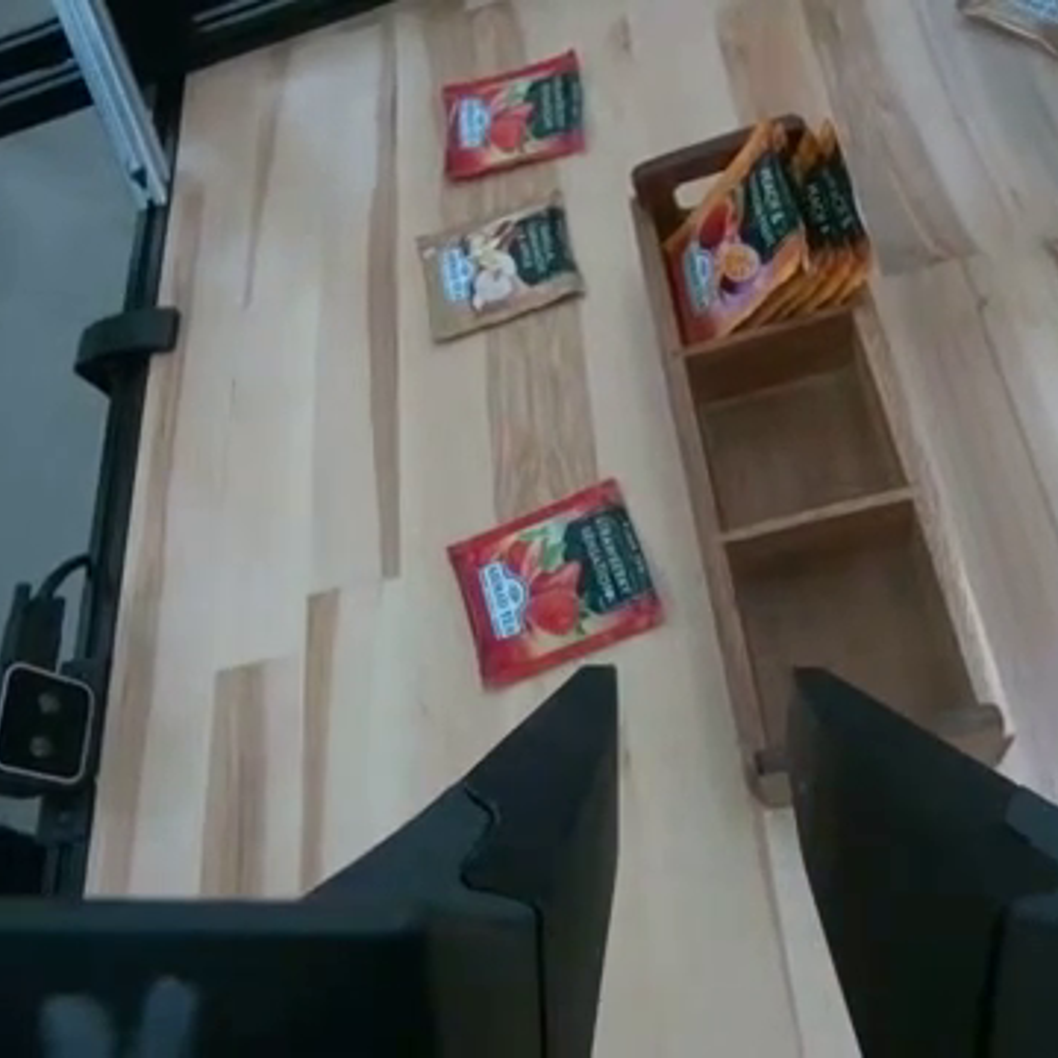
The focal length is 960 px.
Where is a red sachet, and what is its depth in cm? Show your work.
Position in the image: (553, 571)
Edges: (468, 619), (643, 549)
Size in the image = √((643 - 468)² + (619 - 549)²) = 188 px
Real size ≈ 7.5 cm
Distance = focal length · real size / size in the image = 960 · 7.5 / 188 = 38.3 cm
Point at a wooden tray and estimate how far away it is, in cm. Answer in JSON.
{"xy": [827, 568], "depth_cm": 34.4}
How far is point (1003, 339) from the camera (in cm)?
37.3
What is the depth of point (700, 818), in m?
0.331
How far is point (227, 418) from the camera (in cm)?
46.5
